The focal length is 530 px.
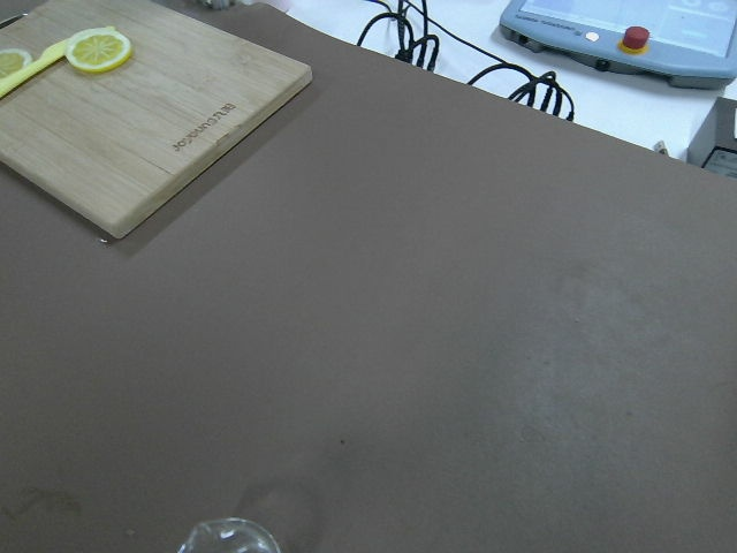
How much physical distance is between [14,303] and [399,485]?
30.0 centimetres

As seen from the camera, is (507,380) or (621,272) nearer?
(507,380)

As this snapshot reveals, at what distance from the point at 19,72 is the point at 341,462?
476 millimetres

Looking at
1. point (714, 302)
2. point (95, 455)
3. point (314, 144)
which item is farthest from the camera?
point (314, 144)

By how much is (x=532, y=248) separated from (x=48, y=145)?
0.408m

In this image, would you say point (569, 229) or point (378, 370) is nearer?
point (378, 370)

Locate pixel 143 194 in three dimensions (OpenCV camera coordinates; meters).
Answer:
(-0.177, -0.063, 0.416)

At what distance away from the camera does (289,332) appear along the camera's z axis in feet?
1.185

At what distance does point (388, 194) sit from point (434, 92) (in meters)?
0.136

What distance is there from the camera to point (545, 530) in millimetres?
287

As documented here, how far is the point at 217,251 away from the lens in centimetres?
40.2

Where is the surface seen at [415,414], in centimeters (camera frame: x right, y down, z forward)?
(2.8, 8.5, 32.6)

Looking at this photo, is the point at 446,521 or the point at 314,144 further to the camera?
the point at 314,144

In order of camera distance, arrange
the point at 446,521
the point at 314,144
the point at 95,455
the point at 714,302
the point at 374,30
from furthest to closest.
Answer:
1. the point at 374,30
2. the point at 314,144
3. the point at 714,302
4. the point at 95,455
5. the point at 446,521

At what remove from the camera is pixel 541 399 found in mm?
329

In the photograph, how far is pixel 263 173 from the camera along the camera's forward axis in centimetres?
44.8

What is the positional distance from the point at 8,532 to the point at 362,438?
0.203 meters

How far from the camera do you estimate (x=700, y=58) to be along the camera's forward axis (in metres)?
0.638

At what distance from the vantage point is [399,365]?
0.345m

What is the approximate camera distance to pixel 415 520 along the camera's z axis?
0.958 feet

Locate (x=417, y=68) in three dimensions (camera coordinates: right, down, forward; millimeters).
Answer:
(47, -203, 524)

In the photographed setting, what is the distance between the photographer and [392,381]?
339mm

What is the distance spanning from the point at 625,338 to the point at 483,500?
0.145m
